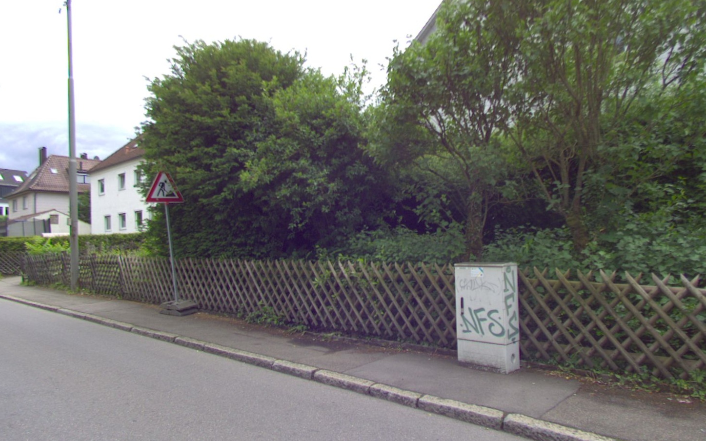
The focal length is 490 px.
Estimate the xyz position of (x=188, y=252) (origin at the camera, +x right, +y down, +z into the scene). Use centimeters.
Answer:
(-344, 65, 1013)

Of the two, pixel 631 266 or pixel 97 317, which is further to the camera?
pixel 97 317

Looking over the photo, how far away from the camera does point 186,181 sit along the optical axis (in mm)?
9175

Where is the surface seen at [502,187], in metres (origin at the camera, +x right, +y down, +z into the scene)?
(2.14, -0.47, 7.02)

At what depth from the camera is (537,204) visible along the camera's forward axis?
879cm

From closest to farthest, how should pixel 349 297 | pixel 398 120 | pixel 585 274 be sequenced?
1. pixel 585 274
2. pixel 398 120
3. pixel 349 297

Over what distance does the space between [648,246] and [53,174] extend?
5942 cm

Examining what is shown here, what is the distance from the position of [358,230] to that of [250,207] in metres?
2.36

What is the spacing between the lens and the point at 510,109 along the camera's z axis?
617cm

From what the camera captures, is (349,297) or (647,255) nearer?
(647,255)

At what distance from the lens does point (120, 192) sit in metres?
35.4

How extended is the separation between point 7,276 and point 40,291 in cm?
863

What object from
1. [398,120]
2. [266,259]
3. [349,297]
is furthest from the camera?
[266,259]

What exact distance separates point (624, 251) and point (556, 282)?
54.3 inches

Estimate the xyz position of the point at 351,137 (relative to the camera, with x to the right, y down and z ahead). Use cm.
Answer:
(-3, -139, 837)

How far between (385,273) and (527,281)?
78.1 inches

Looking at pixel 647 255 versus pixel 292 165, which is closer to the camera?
pixel 647 255

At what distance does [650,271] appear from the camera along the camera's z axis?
5.11m

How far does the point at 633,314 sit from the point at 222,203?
6.60 meters

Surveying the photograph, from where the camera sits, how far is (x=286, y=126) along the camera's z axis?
25.9 ft

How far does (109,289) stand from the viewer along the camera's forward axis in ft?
40.4

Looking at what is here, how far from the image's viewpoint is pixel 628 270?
557 cm

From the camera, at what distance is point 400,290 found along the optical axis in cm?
687
